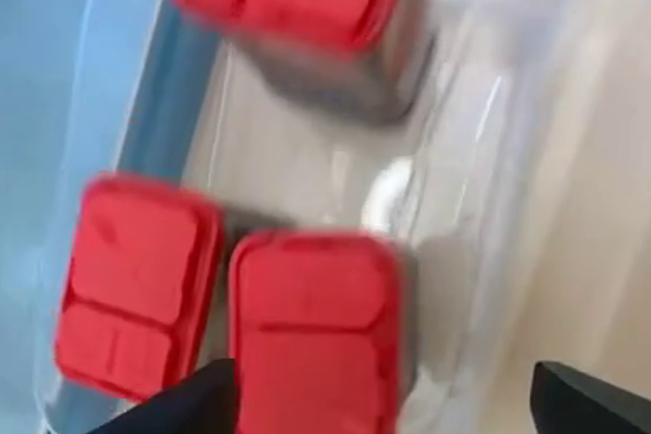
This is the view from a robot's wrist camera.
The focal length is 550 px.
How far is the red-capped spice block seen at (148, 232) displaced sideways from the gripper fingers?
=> 5.6 centimeters to the left.
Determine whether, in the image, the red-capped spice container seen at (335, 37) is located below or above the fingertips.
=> Above.
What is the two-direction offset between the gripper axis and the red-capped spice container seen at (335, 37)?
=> 0.6 centimeters to the left, 6.8 centimeters up.
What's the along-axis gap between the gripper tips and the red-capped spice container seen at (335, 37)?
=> 5.1 centimeters.
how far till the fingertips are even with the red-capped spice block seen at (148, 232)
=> 4.7 centimeters.
